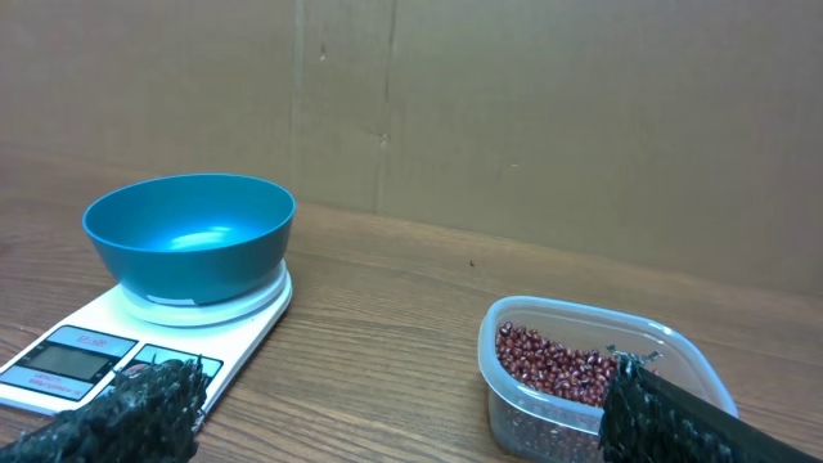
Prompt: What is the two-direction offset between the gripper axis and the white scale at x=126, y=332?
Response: left 22.4 cm / down 13.9 cm

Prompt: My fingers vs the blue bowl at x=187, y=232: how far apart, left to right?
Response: left 22.9 cm

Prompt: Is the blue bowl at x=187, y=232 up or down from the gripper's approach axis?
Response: down

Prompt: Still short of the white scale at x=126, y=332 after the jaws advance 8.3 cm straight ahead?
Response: yes

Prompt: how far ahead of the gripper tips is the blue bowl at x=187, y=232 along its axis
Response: 31.4 cm

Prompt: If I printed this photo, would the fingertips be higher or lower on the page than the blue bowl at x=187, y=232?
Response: lower

